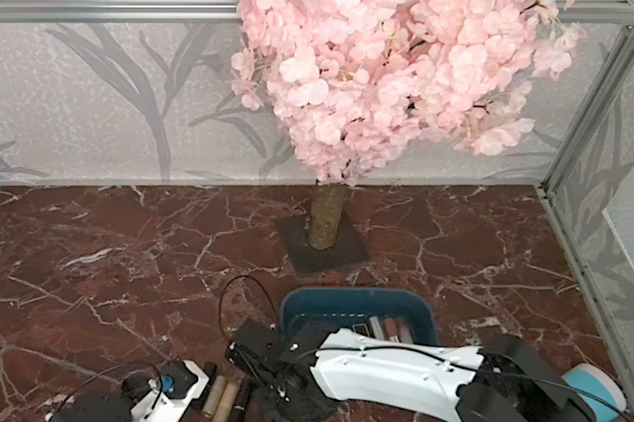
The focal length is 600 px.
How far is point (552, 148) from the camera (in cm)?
120.7
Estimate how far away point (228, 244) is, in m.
1.14
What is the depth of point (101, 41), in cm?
102.9
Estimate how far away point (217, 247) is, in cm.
113.9
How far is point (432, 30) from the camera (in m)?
0.69
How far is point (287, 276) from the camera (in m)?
1.09
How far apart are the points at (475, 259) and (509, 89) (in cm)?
44.3
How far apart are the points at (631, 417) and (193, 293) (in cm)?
71.9
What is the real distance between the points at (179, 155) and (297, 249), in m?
0.31
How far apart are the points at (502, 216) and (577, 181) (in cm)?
17.2
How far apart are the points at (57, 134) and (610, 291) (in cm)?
107.9
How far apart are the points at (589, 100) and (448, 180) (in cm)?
29.1
